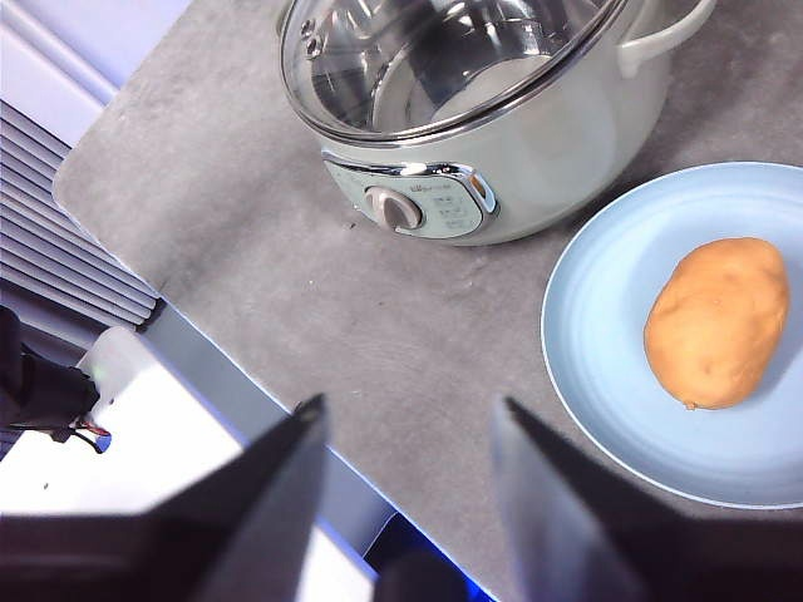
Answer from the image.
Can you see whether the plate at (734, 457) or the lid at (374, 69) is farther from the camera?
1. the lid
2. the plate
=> 1
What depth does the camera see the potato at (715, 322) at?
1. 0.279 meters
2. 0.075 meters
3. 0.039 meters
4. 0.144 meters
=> 1
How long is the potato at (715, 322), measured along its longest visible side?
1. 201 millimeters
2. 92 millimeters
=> 2
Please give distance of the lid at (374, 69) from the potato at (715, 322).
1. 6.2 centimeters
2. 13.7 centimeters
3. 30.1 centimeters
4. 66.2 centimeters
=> 3
